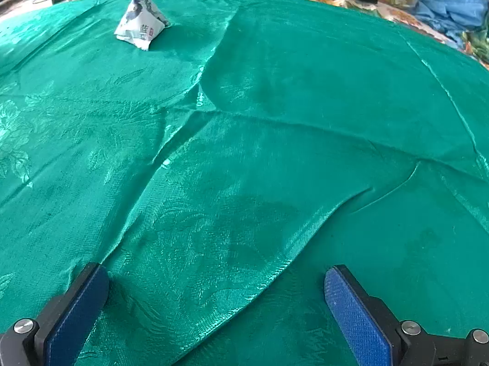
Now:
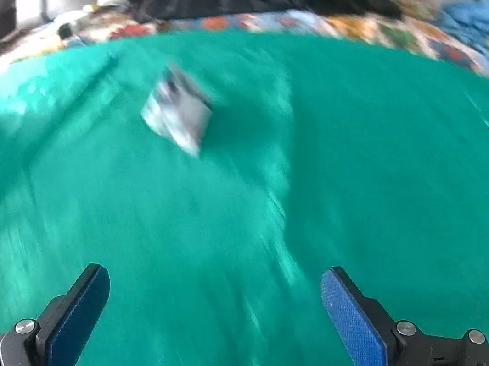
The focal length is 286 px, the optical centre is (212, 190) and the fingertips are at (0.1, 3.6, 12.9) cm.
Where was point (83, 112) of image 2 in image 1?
[67, 37]
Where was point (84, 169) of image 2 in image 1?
[63, 66]
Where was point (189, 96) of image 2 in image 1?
[150, 13]
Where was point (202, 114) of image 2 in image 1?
[160, 28]
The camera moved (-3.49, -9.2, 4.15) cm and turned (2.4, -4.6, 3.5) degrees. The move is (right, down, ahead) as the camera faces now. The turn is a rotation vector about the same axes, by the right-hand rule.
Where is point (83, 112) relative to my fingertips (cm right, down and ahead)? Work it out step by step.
In image 1: (67, 37)
Lens distortion: too large to triangulate
Estimated depth ~ 27.7 cm
Right of the camera ~ -13.9 cm
Down from the camera ~ -8.4 cm
Offset = (right, down, depth) - fingertips = (-13.9, -8.4, 27.7) - (0.1, 3.6, 12.9) = (-14.0, -12.0, 14.8) cm
Between the fingers? no
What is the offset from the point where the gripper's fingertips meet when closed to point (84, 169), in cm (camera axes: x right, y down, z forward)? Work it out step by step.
In image 1: (63, 66)
Lens distortion: too large to triangulate
Estimated depth ~ 21.9 cm
Right of the camera ~ -10.6 cm
Down from the camera ~ -1.7 cm
Offset = (right, down, depth) - fingertips = (-10.6, -1.7, 21.9) - (0.1, 3.6, 12.9) = (-10.7, -5.3, 9.0) cm
Between the fingers? no
